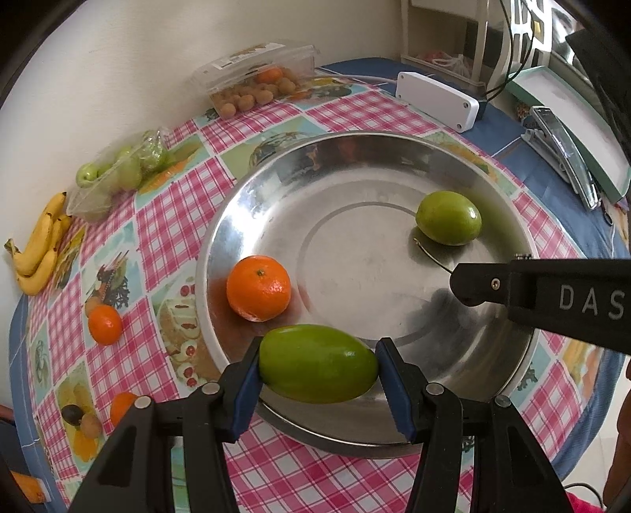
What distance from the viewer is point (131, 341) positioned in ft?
0.533

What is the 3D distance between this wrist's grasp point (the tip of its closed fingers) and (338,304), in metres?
0.035

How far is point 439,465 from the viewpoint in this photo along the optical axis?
0.041 meters

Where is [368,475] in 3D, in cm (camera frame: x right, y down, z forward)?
(3.0, 11.9, 10.8)

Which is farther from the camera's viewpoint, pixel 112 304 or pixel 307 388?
pixel 112 304

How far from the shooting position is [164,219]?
0.212 m

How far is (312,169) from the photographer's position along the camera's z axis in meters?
0.193

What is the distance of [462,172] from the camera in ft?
0.530

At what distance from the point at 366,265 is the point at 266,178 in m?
0.103

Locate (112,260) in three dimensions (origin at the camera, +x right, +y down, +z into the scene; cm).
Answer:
(-24.1, -2.1, 20.4)

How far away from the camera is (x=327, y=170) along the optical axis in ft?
0.642

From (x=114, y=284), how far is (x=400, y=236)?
28.2cm

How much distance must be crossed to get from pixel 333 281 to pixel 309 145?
116mm

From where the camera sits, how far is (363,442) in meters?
0.095

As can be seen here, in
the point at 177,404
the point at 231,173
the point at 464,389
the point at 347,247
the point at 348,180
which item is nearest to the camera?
the point at 177,404

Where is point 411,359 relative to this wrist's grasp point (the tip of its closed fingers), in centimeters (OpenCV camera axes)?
(5.7, 1.6, 0.7)

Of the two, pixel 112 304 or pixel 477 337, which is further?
pixel 112 304

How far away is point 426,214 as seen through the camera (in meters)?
0.147

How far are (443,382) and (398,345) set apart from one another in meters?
0.038

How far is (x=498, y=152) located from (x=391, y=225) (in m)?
0.204

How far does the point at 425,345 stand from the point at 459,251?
0.252 ft

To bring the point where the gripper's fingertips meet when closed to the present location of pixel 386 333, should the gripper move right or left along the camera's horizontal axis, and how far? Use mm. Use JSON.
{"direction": "right", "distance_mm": 43}

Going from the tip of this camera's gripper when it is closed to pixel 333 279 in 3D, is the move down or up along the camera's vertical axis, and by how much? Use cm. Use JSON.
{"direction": "up", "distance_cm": 3.4}

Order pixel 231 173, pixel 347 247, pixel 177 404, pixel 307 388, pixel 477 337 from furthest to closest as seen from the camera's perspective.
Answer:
pixel 231 173 > pixel 347 247 > pixel 477 337 > pixel 307 388 > pixel 177 404

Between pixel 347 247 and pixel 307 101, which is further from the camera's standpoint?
pixel 307 101

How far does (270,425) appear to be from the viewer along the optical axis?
4.03 inches

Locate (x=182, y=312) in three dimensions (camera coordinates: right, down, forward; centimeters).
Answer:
(-10.8, 2.7, 16.8)
